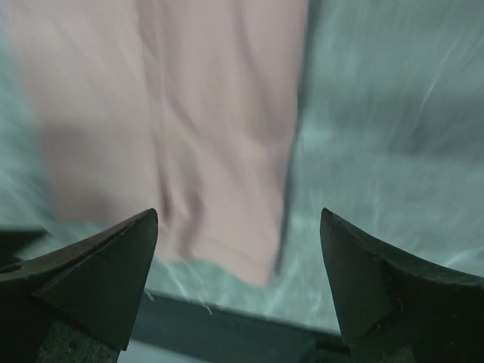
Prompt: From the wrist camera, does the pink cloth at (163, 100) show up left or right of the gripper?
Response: left

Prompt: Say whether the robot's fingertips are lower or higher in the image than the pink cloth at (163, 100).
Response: lower

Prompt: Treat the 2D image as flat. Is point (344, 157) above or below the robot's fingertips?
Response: above

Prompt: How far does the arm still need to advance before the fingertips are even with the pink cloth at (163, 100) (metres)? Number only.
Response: 0.097

